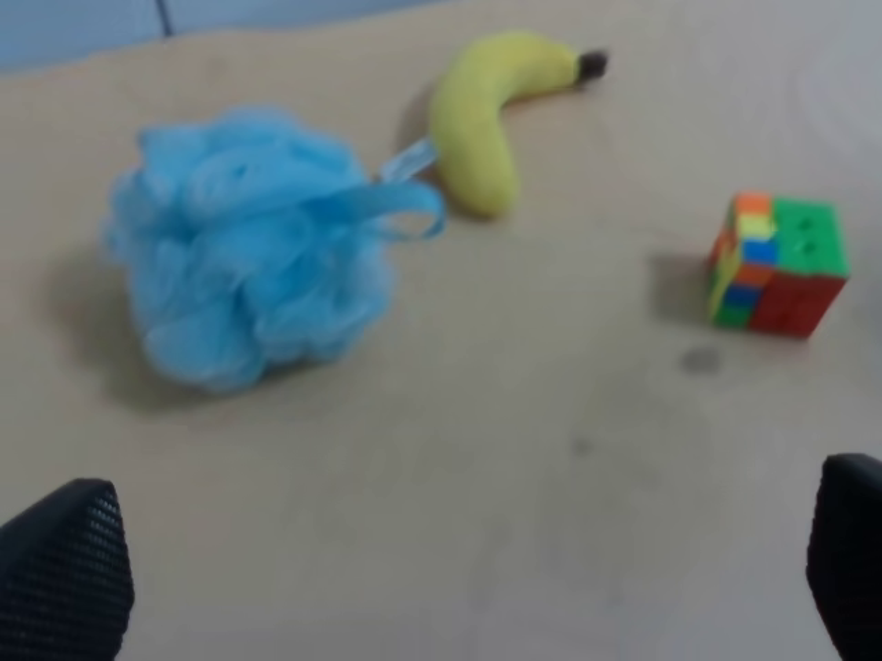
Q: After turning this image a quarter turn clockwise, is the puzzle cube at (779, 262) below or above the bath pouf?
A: below
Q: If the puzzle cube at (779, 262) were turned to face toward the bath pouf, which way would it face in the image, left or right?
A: left
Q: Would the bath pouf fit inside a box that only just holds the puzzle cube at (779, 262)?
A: no
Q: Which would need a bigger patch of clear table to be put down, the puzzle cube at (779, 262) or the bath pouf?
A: the bath pouf
